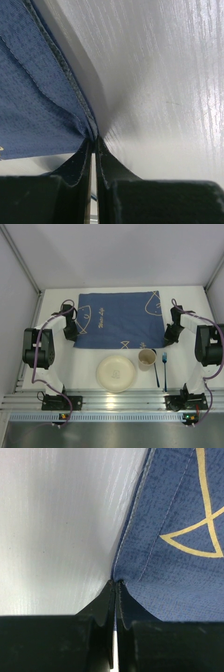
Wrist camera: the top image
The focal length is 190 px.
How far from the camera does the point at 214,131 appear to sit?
0.402 feet

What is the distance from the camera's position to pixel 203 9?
7.2 centimetres

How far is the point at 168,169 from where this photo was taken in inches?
6.64

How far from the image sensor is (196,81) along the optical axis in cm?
9.6

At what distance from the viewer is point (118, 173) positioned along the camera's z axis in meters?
0.079

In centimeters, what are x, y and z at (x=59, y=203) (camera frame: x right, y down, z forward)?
(-0.9, 1.6, 3.1)

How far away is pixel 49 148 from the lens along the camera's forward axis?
0.537ft

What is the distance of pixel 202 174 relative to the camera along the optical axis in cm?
16.8

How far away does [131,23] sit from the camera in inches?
3.05

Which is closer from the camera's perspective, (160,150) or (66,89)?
(66,89)

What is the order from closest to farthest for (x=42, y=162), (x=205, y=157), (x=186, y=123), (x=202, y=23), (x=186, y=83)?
(x=202, y=23)
(x=186, y=83)
(x=186, y=123)
(x=205, y=157)
(x=42, y=162)

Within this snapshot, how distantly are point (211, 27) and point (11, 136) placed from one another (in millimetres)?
158

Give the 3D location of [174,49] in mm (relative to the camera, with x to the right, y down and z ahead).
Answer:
(28, -28, 84)

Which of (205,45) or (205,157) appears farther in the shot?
(205,157)

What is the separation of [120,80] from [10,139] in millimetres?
119

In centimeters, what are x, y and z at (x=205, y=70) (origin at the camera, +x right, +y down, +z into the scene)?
(4.4, -2.0, 9.0)

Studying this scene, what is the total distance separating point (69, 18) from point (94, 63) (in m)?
0.024

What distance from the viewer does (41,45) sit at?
0.287ft

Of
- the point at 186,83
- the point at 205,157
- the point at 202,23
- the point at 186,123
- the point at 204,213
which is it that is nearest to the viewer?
the point at 204,213

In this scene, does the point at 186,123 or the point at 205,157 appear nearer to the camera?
the point at 186,123

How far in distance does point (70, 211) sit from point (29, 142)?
0.134 metres

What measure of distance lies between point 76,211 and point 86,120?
77 millimetres

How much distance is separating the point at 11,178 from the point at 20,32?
0.244ft
